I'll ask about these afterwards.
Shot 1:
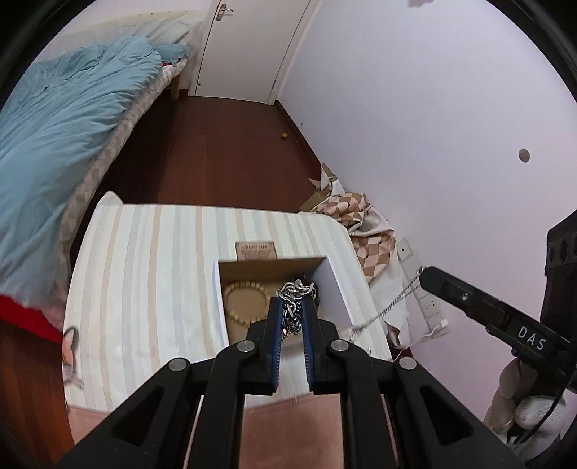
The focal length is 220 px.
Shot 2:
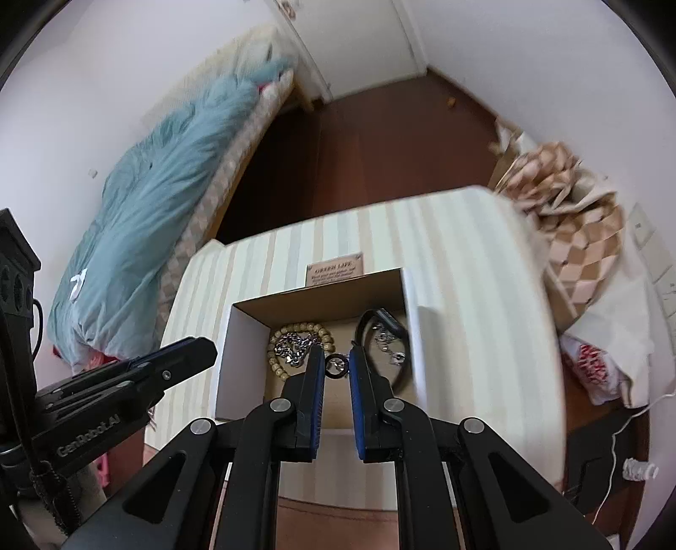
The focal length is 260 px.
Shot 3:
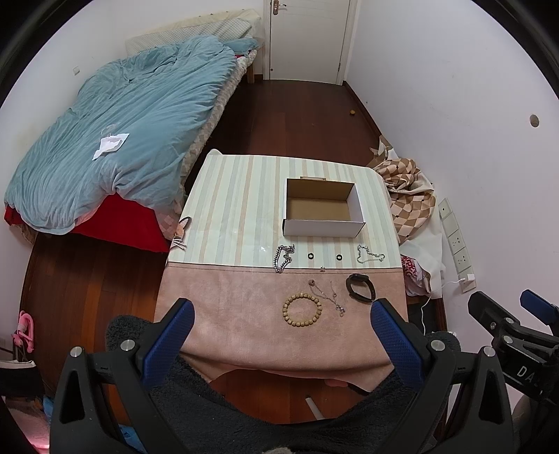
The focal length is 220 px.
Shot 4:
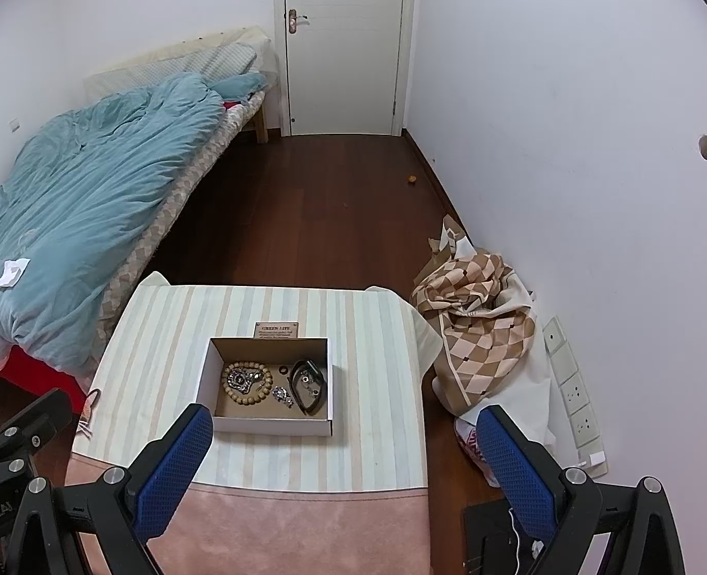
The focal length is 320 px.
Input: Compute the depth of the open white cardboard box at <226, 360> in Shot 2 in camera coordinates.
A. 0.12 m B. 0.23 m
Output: B.
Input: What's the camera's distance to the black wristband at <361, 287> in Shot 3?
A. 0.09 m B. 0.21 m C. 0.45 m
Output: C.
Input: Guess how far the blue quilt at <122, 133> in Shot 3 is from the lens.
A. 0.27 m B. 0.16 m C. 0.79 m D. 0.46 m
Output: D.
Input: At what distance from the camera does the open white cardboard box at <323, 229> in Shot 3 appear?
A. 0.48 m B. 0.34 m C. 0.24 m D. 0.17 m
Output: A.
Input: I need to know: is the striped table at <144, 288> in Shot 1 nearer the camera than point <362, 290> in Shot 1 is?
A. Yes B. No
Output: A.
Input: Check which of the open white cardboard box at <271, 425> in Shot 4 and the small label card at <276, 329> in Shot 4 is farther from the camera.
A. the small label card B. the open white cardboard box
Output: A.
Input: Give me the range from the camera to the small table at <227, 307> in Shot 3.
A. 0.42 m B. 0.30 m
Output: A.
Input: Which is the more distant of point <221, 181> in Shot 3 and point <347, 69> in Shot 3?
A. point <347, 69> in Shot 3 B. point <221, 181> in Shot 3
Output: A.
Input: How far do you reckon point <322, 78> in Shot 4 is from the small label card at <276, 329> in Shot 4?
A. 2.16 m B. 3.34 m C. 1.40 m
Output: A.
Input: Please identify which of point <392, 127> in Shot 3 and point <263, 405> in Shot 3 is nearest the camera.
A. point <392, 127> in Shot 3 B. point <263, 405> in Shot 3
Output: B.
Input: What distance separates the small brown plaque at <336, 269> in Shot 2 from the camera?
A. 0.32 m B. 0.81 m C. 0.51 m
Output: A.
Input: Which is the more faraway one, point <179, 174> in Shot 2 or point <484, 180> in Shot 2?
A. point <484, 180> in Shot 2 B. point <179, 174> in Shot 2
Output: A.
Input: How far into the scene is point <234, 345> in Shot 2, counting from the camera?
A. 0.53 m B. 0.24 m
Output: B.
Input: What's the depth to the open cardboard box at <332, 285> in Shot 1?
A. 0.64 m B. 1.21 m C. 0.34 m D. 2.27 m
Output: C.
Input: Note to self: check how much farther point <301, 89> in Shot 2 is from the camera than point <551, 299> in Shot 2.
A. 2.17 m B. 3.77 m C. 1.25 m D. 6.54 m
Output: C.
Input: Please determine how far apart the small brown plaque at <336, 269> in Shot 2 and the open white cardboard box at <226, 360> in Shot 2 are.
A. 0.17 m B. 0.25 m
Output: A.
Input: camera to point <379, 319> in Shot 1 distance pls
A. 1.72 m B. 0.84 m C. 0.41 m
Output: C.
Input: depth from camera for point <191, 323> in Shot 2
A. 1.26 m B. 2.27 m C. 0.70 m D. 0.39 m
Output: D.
